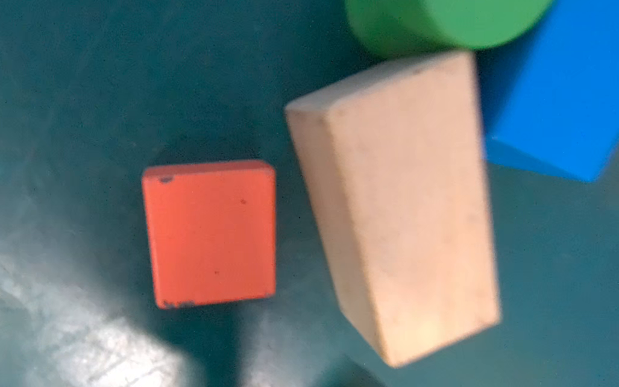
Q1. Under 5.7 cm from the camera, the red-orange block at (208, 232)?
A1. nope

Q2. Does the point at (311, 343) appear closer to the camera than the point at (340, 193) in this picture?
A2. nope

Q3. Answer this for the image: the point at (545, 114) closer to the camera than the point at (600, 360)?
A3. yep

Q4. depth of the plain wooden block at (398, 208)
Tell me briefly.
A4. 8.9 cm or so.

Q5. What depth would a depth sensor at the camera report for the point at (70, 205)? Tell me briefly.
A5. 9.3 cm.

